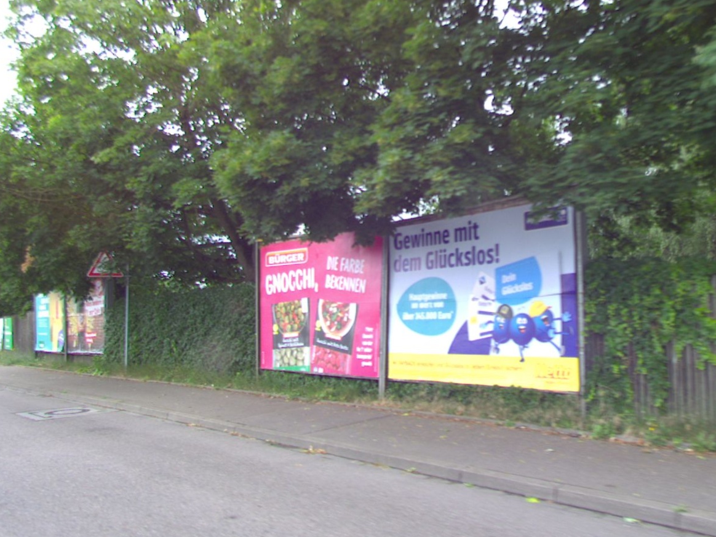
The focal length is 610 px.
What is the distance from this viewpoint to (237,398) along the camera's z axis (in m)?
11.6

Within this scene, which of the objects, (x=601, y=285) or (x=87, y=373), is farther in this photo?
(x=87, y=373)

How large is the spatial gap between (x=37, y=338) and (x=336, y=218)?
19917mm

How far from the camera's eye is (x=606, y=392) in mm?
7269

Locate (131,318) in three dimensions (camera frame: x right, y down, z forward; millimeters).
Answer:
(-6171, 1348, 17648)

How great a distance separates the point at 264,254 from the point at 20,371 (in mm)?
13425

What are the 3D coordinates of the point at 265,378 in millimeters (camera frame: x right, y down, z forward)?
(-1860, 2190, 12731)

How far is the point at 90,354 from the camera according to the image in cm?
2041

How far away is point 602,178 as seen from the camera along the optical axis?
6074mm

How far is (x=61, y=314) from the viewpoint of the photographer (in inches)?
888

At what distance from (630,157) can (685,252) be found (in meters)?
1.31

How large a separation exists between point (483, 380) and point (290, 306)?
16.2 ft

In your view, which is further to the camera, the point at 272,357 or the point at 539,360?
the point at 272,357

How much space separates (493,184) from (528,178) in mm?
483

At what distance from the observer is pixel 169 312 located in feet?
53.4

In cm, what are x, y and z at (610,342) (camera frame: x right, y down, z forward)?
(315, 90, 734)

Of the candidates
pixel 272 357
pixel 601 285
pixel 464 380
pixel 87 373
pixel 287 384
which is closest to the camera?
pixel 601 285

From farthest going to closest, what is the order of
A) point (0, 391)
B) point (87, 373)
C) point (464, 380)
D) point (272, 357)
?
point (87, 373) → point (0, 391) → point (272, 357) → point (464, 380)

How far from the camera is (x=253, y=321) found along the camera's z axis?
13.5m

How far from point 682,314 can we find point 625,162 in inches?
80.1

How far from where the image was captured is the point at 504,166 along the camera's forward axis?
703cm

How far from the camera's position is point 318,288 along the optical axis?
11.8 metres

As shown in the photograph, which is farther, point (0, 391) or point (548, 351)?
point (0, 391)
